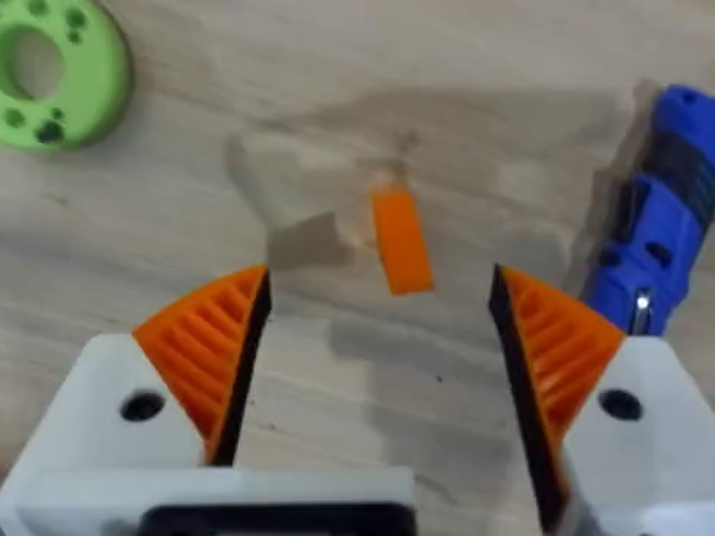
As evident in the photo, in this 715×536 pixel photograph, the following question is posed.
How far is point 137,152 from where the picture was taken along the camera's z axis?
0.30m

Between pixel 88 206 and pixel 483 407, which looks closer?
pixel 88 206

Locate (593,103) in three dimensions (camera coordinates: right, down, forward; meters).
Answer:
(0.135, -0.094, 0.307)

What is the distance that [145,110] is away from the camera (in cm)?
29.4

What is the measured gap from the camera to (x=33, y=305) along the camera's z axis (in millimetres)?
321

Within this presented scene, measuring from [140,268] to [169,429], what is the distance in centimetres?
22.4

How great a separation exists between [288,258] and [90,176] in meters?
0.12

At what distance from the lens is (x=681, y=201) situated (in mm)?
290

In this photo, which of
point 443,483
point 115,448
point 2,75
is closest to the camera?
point 115,448

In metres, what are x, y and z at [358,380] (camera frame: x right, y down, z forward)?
(0.001, 0.071, 0.347)

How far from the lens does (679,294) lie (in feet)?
0.99

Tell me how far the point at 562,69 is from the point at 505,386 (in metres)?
0.20

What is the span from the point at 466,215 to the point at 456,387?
0.11 metres

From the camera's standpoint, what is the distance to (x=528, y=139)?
0.31m

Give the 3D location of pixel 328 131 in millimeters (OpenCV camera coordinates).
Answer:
(-16, -76, 303)

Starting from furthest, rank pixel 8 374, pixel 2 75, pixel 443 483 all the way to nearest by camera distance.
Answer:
pixel 443 483
pixel 8 374
pixel 2 75

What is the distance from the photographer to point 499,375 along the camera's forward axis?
353 millimetres

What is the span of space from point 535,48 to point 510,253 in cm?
11.7

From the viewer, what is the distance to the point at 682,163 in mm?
288

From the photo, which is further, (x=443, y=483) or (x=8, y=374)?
(x=443, y=483)

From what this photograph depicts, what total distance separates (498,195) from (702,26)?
14.6 centimetres

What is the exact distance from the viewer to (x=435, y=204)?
0.32m
